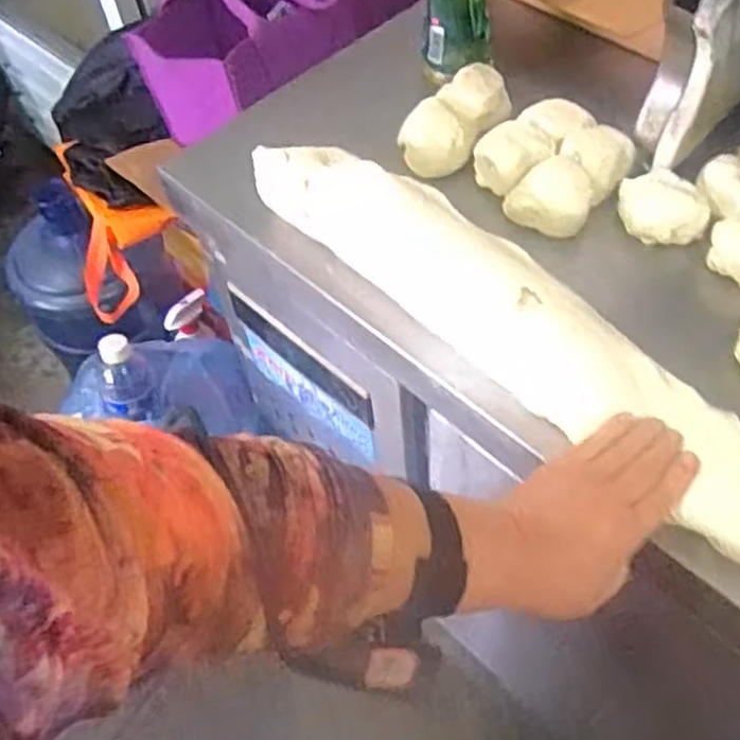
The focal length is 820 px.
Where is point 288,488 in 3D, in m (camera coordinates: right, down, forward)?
(-0.035, 0.052, 0.372)

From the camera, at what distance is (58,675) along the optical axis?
9.09 inches

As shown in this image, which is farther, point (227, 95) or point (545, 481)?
point (227, 95)

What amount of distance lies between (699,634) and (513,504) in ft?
2.92

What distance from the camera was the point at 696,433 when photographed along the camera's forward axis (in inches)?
20.95

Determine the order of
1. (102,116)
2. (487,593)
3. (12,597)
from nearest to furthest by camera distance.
(12,597) → (487,593) → (102,116)

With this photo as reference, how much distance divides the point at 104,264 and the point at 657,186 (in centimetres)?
85.6

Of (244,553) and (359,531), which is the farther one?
(359,531)

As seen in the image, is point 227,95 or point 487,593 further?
point 227,95

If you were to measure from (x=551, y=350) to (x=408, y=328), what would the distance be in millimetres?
116

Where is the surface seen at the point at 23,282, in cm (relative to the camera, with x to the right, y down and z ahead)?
(-51.2, -13.2, 127.9)

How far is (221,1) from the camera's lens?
904mm

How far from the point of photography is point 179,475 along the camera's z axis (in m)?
0.33

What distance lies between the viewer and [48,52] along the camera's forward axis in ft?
5.14

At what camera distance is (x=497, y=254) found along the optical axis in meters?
0.59

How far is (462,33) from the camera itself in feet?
2.52

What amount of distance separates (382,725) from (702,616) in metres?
0.51

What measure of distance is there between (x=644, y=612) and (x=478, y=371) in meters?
0.81

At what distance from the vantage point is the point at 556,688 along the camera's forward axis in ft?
4.11

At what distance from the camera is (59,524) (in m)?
0.25

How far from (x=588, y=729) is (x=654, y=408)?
2.796 feet

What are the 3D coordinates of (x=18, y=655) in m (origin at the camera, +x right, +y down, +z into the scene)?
(-0.085, 0.069, 0.213)

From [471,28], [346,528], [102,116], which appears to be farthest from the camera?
[102,116]
